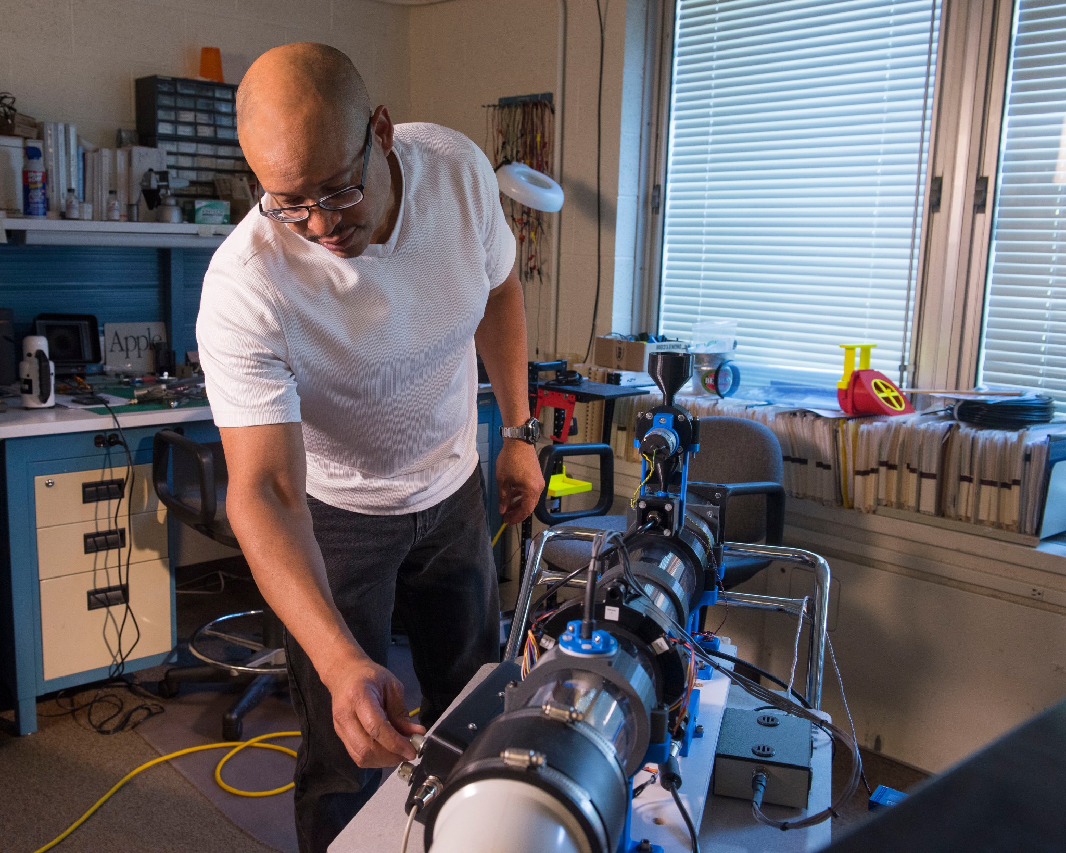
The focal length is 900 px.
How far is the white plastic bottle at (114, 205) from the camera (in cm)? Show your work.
Edges: (114, 189), (112, 221)
Actual size ≈ 10.5 cm
Size in the image = √((114 − 112)² + (221 − 189)²) = 32 px
Distance = focal length × actual size ÷ size in the image = 900 × 10.5 ÷ 32 = 295.3 cm
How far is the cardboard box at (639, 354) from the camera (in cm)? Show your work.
Edges: (595, 342), (686, 349)
Actual size ≈ 31.0 cm
Size in the image = √((686 − 595)² + (349 − 342)²) = 91 px
Distance = focal length × actual size ÷ size in the image = 900 × 31.0 ÷ 91 = 306.6 cm
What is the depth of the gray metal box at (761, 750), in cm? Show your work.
Edges: (763, 711), (763, 801)
Actual size ≈ 11.3 cm
Size in the image = 801 − 711 = 90 px
Distance = focal length × actual size ÷ size in the image = 900 × 11.3 ÷ 90 = 113.0 cm
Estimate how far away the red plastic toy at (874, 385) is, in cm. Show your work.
Edges: (838, 404), (911, 404)
Actual size ≈ 20.4 cm
Size in the image = 911 − 838 = 73 px
Distance = focal length × actual size ÷ size in the image = 900 × 20.4 ÷ 73 = 251.5 cm
